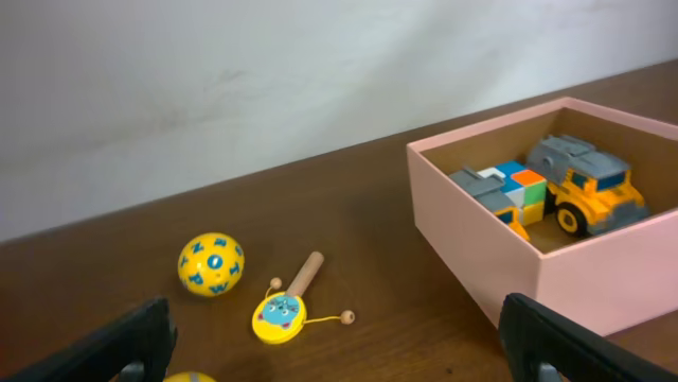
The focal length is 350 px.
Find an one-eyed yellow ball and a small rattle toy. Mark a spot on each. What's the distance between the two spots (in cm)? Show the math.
One-eyed yellow ball: at (213, 255), depth ≈ 33.7 cm
Small rattle toy: at (279, 318), depth ≈ 30.9 cm
Gap in the image plane ≈ 8.7 cm
Depth gap = 33.7 - 30.9 = 2.8 cm
Total distance = √(gap in the image plane² + depth gap²) = √(8.7² + 2.8²) = 9.1 cm
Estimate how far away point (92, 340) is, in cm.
6.9
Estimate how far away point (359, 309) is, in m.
0.312
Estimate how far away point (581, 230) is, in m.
0.318
